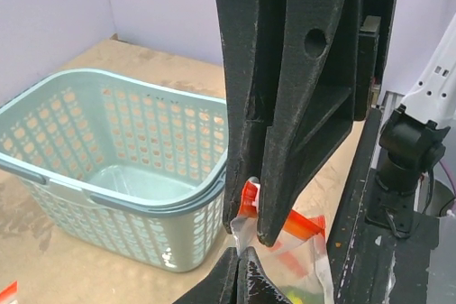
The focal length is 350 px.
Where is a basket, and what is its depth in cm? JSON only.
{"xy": [120, 155], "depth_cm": 58.1}
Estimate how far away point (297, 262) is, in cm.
22.0
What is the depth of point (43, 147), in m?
0.469
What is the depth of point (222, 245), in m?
0.505
